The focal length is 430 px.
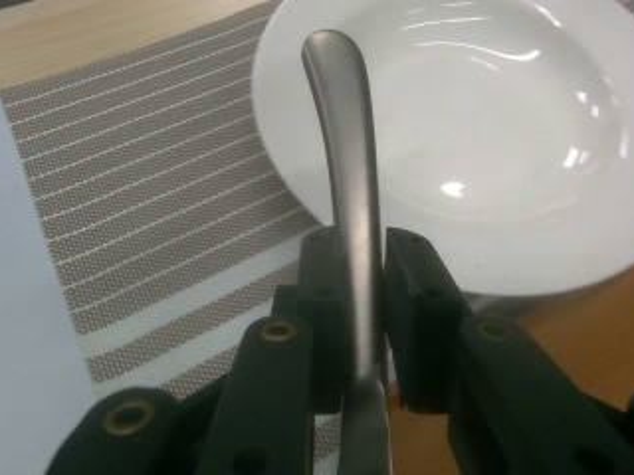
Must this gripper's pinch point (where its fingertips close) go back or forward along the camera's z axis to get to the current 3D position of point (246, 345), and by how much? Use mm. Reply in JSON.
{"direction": "back", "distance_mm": 45}

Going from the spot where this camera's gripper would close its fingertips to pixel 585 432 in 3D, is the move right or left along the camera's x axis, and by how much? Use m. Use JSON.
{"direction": "right", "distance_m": 0.021}

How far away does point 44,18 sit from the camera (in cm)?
28.5

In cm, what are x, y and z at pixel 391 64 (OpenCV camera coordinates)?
(4.2, -9.7, 24.0)

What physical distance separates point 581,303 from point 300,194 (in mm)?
136

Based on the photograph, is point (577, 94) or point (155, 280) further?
point (577, 94)

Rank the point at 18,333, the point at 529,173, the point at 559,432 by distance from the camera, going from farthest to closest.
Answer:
the point at 529,173 > the point at 18,333 > the point at 559,432

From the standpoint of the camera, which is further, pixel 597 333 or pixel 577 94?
pixel 577 94

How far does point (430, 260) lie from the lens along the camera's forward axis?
0.290 ft

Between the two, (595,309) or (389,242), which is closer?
(389,242)

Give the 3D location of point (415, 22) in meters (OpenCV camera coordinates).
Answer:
(0.056, -0.122, 0.242)

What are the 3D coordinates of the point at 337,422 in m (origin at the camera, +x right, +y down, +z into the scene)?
(0.008, 0.074, 0.172)

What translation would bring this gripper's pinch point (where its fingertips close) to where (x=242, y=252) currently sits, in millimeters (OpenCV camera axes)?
(-45, -1, 88)

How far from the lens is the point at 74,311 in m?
0.19

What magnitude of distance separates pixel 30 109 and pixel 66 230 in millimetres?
77

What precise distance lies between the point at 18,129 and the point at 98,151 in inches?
1.75

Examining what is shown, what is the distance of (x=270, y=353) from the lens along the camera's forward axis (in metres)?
0.07

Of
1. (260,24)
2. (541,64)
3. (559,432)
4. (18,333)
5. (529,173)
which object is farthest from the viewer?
(260,24)

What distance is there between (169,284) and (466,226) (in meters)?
0.14

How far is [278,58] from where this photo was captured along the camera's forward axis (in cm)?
20.8

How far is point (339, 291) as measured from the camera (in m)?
0.08

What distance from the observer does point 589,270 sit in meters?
0.17

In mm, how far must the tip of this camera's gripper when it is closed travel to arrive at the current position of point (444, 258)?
71

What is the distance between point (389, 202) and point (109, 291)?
131 mm

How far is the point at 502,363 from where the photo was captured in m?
0.06

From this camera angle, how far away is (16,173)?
21.3cm

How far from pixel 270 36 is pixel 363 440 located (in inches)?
7.50
